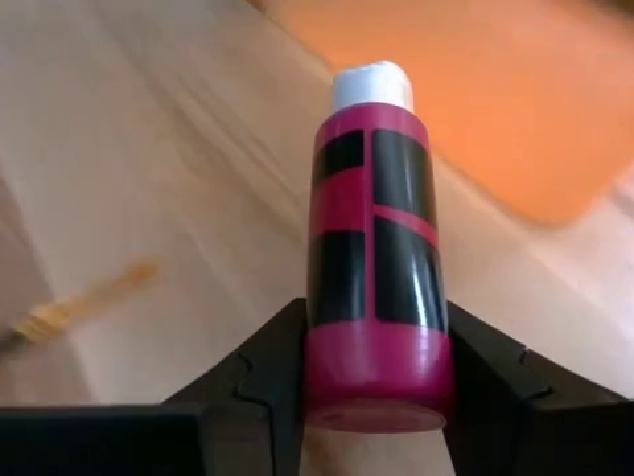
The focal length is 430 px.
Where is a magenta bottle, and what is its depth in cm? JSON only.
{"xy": [379, 370], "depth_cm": 7.2}
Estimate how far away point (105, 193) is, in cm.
15.7
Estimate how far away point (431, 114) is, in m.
0.190
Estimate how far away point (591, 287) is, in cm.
13.9
